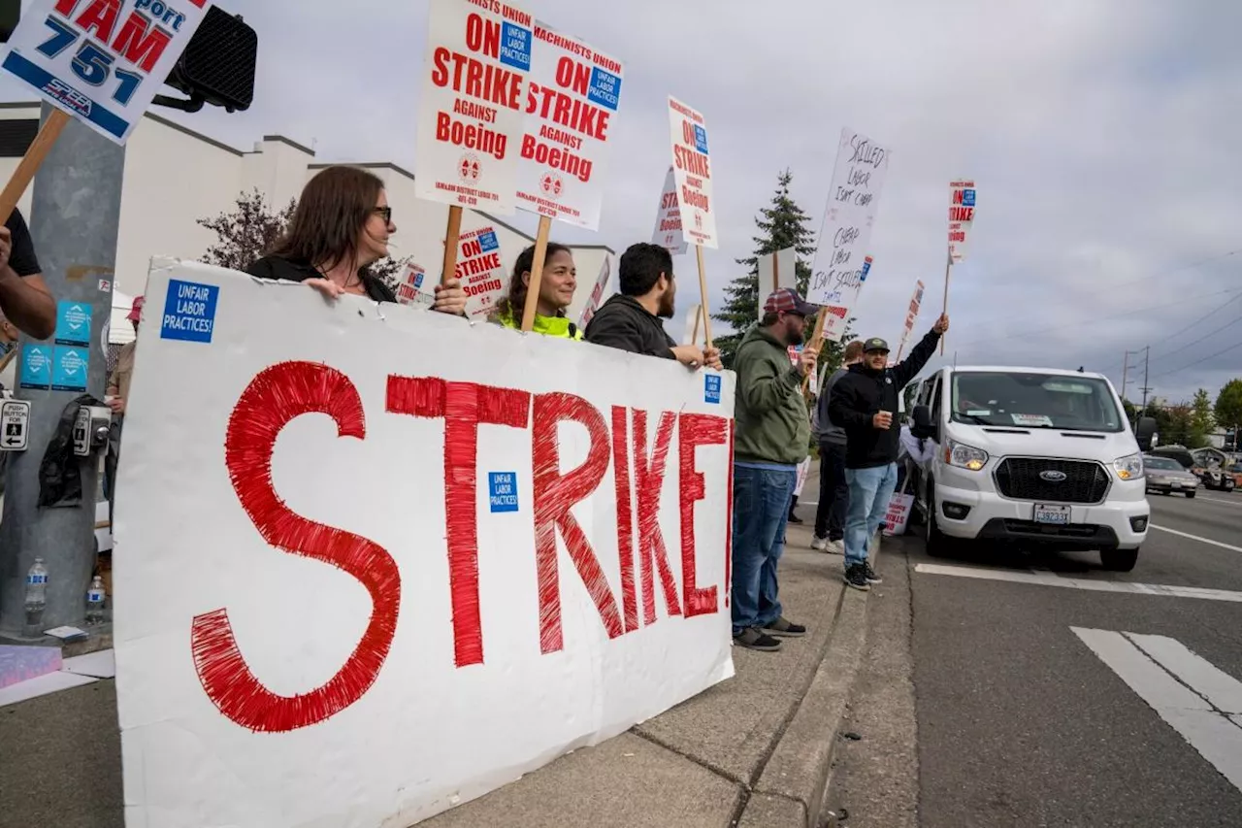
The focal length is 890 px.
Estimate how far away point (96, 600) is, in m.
4.484
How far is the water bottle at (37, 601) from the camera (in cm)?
411.3
